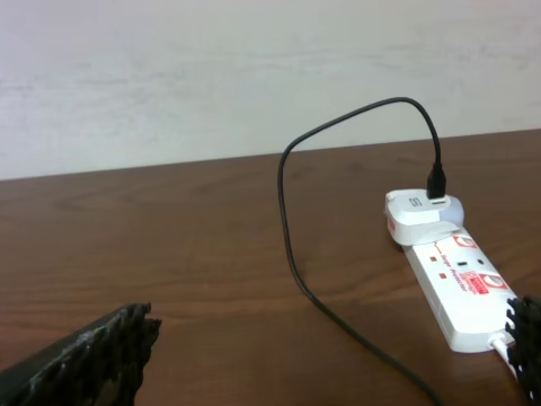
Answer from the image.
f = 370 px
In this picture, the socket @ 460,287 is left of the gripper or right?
Going by the photo, right.
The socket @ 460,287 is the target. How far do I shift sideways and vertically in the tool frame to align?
It's 11.0 cm right and 11.3 cm down in the gripper's frame.
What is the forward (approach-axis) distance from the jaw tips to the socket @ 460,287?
16.7 cm from the fingertips.
